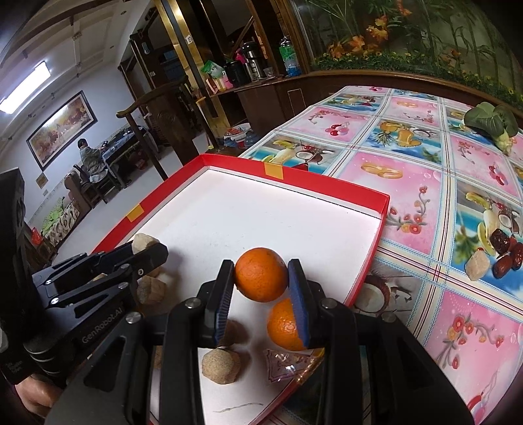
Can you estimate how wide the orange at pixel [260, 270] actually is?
1.1 inches
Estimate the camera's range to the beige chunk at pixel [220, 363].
3.8 inches
